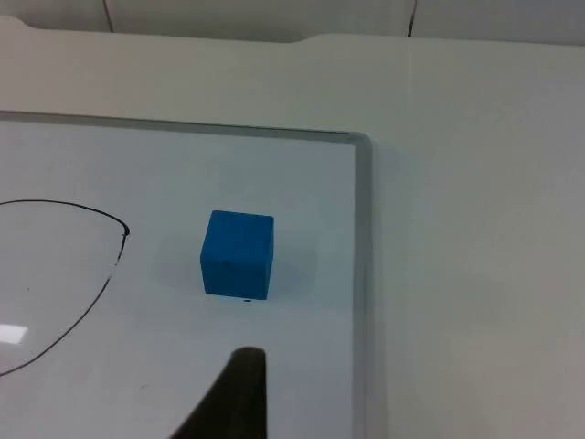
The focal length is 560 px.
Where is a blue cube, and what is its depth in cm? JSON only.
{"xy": [239, 244], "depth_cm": 41.5}
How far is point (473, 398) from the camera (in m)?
0.397
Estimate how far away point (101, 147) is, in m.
0.566
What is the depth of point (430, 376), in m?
0.407
